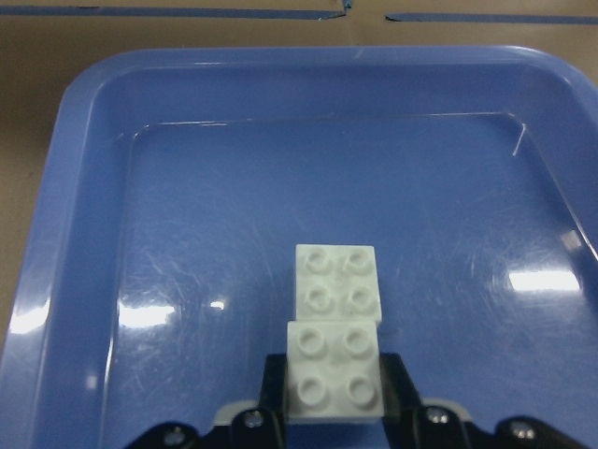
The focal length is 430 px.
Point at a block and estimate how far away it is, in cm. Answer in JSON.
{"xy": [337, 276], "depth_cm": 16.8}
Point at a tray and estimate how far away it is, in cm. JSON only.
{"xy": [198, 163], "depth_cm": 21.9}
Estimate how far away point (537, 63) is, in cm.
23.4
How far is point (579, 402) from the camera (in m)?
0.169
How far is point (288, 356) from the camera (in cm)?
14.8
